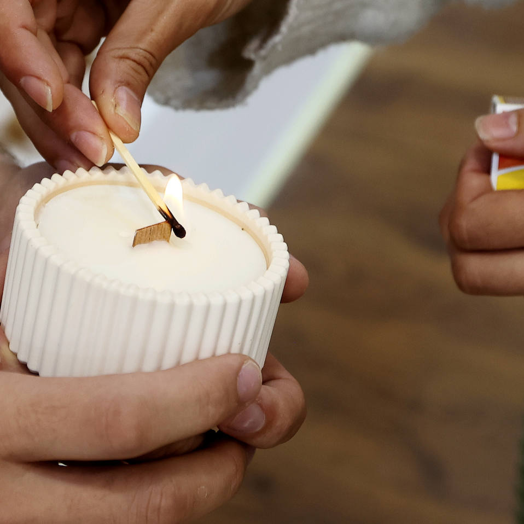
Looking through the camera, the wooden matchstick at pixel (148, 186) is about 13.5 in away.
